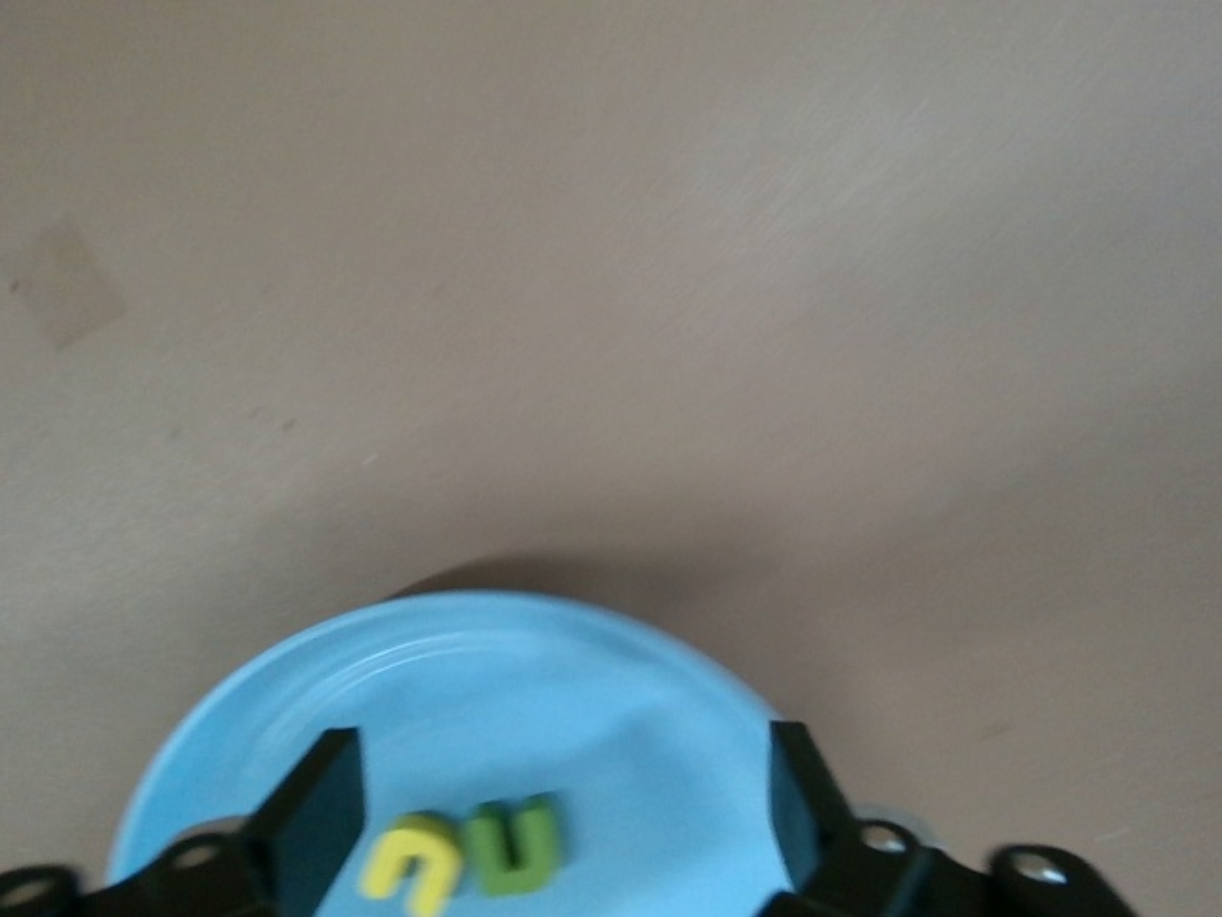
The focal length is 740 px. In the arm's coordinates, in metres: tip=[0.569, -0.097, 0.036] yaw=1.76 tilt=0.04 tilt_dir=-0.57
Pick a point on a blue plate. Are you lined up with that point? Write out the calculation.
Blue plate: at (573, 707)
Where the gripper would land: (583, 678)
Offset right in the picture ≈ -0.003 m
Offset up in the picture ≈ -0.010 m
Picture right, in the arm's axes = (cos(yaw), sin(yaw)) = (cos(1.76), sin(1.76)) = (-0.188, 0.982)
Picture up, in the arm's axes = (-sin(yaw), cos(yaw)) = (-0.982, -0.188)
Move = offset right × picture right + offset up × picture up = -0.003 × (-0.188, 0.982) + (-0.010) × (-0.982, -0.188) = (0.010, -0.001) m
Target = tip + move = (0.569, -0.097) + (0.010, -0.001) = (0.579, -0.098) m
Length of the move = √(0.010² + (-0.001)²) = 0.010 m
Lined up (within 0.02 m)? 0.010 < 0.02, so yes
